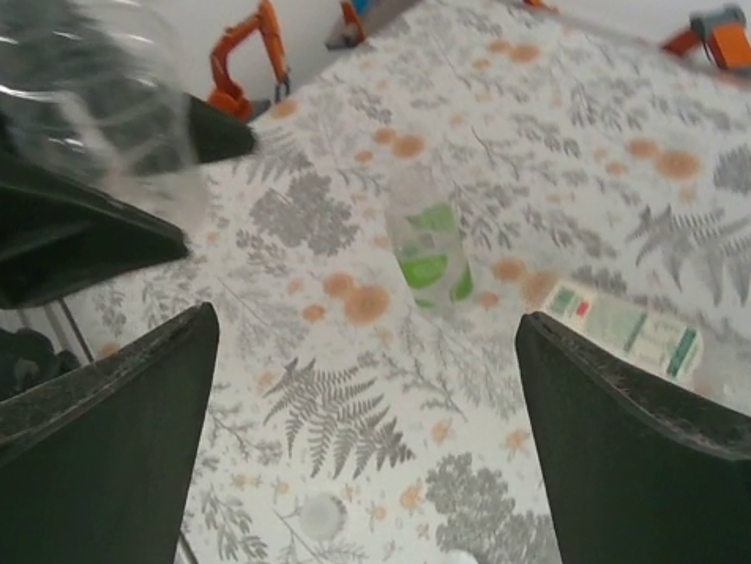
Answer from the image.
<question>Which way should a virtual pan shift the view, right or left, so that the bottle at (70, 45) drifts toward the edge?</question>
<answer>Right.</answer>
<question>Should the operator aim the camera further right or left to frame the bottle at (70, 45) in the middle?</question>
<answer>Left.</answer>
